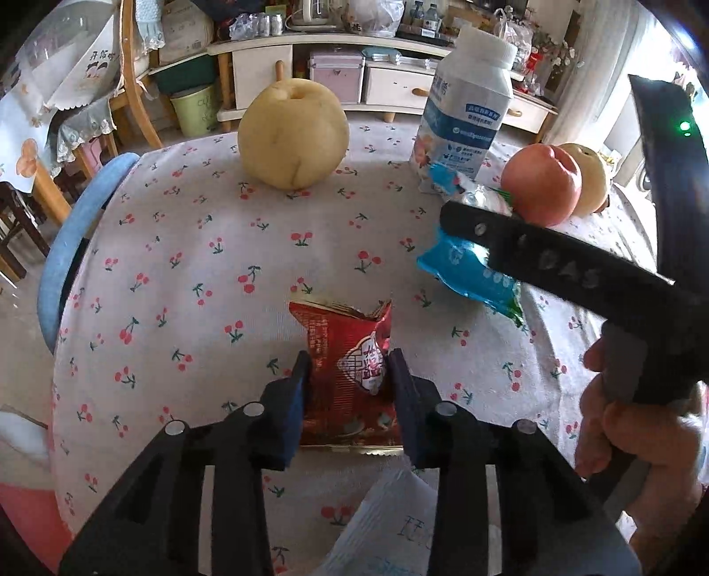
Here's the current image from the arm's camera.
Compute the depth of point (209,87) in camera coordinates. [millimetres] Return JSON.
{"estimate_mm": 824}

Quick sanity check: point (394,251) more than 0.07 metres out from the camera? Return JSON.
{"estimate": true}

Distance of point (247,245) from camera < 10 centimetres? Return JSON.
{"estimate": false}

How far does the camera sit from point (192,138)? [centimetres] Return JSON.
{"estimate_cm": 99.0}

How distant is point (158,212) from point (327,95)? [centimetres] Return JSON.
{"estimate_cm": 15.5}

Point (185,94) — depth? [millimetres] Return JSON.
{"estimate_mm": 800}

